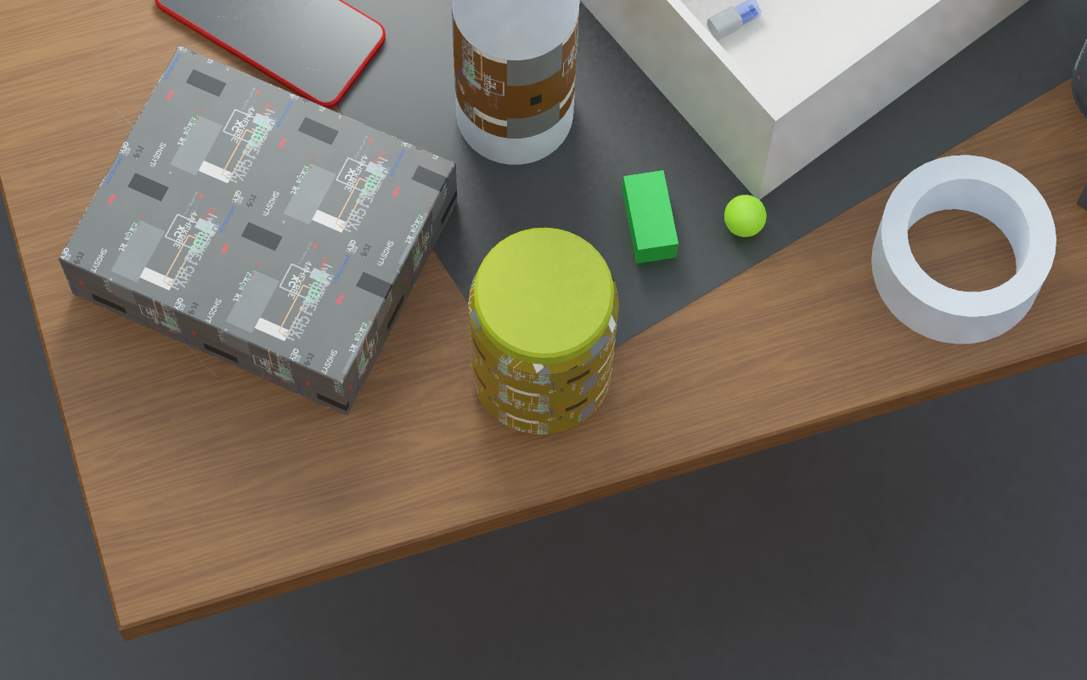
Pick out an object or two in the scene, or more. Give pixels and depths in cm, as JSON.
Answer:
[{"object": "plug", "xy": [733, 19], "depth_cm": 174.7}, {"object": "jar", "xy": [543, 331], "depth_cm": 154.3}]

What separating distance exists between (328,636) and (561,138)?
2.300 feet

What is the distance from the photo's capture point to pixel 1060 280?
5.595ft

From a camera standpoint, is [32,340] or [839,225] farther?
[32,340]

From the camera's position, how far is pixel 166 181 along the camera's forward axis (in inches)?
65.15

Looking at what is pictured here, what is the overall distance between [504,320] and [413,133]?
0.23 m

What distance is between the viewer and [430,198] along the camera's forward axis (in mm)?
1653

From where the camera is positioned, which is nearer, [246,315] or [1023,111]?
[246,315]

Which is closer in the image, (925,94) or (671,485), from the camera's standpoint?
(925,94)

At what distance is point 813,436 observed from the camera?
235.1 cm

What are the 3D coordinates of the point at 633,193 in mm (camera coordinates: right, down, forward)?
(57, -92, 1697)

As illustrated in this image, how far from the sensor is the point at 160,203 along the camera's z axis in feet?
5.41

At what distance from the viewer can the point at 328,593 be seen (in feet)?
7.53

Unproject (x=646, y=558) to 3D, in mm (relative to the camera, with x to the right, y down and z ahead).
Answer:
(89, 188, 2310)

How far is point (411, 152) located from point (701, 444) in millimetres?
254

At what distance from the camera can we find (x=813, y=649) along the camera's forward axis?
2284 millimetres

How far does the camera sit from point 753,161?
168.4cm

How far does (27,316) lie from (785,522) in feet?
2.27
